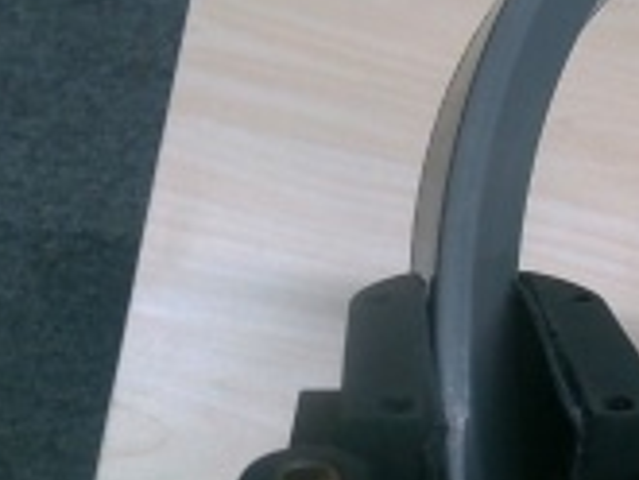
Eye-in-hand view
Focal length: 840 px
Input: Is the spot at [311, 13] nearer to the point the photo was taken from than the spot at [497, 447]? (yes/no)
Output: No
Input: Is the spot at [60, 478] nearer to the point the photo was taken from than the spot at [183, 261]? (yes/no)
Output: No
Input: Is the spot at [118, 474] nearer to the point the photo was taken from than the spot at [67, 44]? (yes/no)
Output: Yes
